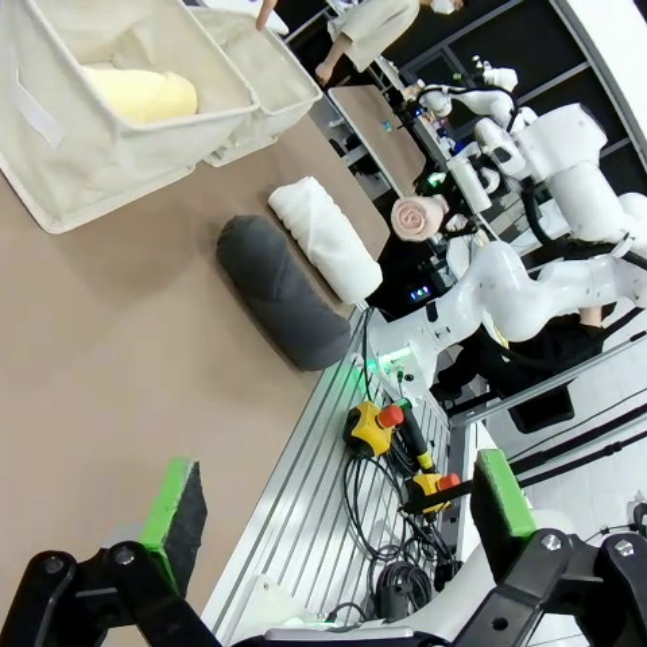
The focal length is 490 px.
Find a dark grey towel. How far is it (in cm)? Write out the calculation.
Position in the image: (312, 336)
Edges: (230, 222), (333, 363)
Size in the image = sqrt((333 - 230)**2 + (363 - 222)**2) = 175 px
Real size ~ 20.8 cm
Depth = focal length * real size / size in the image = 490 * 20.8 / 175 = 58.2 cm
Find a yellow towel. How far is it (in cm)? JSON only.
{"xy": [144, 97], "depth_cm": 46.5}
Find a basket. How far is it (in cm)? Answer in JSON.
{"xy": [76, 161], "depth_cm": 34.6}
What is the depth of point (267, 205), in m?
0.73
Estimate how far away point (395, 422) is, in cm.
87.8
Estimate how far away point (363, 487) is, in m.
0.86
